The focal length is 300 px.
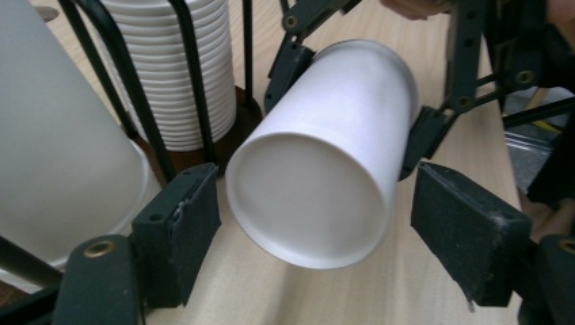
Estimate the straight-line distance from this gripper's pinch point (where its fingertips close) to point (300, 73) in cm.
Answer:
6.2

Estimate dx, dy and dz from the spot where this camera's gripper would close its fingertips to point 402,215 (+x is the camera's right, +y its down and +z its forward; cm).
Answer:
(6.8, 2.9, 8.7)

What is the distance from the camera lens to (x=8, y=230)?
9.5 centimetres

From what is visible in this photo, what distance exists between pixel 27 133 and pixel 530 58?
17.1 centimetres

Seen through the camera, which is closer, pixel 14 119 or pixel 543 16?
pixel 14 119

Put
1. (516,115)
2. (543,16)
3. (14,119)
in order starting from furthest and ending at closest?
1. (516,115)
2. (543,16)
3. (14,119)

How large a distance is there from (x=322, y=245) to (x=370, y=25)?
0.355 metres

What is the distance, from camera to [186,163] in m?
0.202

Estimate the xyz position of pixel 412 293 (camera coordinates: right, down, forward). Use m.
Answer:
(0.072, 0.075, 0.169)

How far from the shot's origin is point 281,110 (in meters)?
0.096

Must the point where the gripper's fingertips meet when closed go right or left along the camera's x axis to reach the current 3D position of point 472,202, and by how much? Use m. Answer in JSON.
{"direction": "right", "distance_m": 0.034}

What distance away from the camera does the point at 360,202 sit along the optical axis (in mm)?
89

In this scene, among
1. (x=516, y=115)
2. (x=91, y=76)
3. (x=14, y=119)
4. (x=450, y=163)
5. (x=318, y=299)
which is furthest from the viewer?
(x=516, y=115)

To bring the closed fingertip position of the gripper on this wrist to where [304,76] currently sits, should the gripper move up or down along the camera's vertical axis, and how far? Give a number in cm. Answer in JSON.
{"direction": "up", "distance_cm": 4.3}

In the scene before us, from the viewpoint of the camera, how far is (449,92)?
0.407 ft

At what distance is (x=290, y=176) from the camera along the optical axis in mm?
93

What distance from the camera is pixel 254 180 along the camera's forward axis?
0.098 metres

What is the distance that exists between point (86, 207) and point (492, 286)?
12.9 cm

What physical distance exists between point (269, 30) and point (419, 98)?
188mm

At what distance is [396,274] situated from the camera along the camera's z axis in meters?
0.175

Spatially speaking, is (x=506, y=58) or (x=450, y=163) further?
(x=450, y=163)

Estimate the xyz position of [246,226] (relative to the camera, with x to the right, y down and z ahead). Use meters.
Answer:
(-0.015, 0.023, 0.108)

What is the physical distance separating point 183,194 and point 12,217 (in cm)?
6.3

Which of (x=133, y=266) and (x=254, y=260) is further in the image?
(x=254, y=260)

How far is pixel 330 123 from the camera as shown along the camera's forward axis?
85 millimetres

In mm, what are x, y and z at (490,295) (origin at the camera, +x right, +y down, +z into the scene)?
(47, 31, 68)

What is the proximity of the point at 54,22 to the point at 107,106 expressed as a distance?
0.575ft
